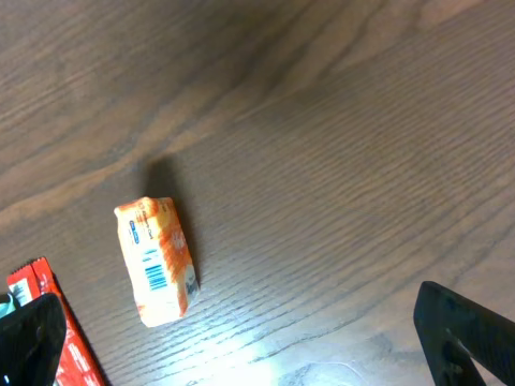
The barcode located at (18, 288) gets reached by a sideways scan starting at the image centre if the scan goes which way, left or right? Format: JSON Answer: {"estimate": "left"}
Which way, left or right, should you tell someone standing in front of the camera and facing it to turn so the barcode is straight ahead? Format: JSON Answer: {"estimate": "right"}
